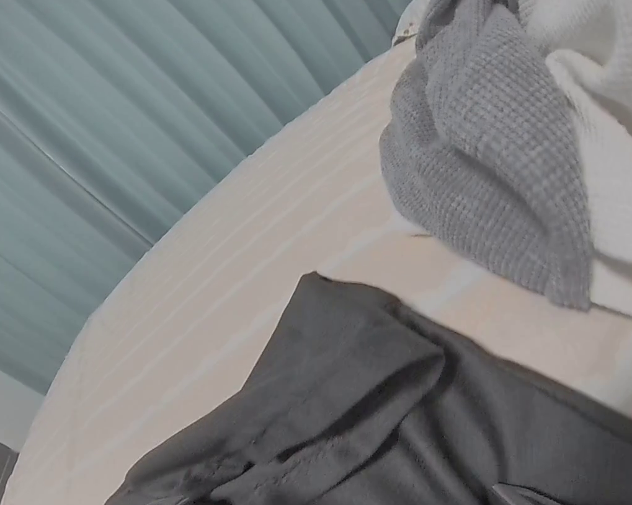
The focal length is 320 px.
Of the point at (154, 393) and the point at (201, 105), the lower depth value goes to the point at (154, 393).
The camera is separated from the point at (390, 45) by 1214 millimeters.
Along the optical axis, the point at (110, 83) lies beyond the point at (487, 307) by 1027 millimeters.
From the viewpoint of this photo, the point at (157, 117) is 1236 millimeters away.
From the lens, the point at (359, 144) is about 360 millimeters away.
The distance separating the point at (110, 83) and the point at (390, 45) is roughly 1092 millimeters.
